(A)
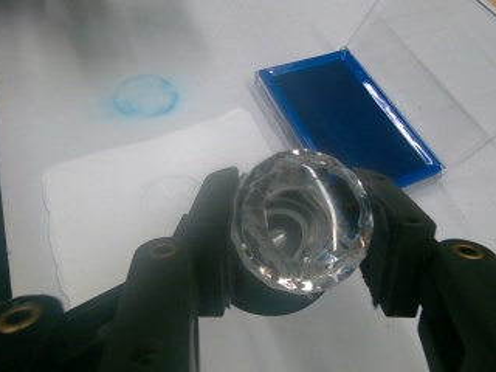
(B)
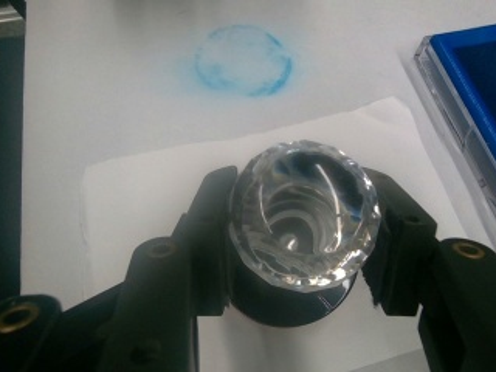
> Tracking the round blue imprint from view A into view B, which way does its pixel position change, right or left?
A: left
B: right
B
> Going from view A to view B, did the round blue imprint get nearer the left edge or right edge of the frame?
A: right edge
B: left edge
A
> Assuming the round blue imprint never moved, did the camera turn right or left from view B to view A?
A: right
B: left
A
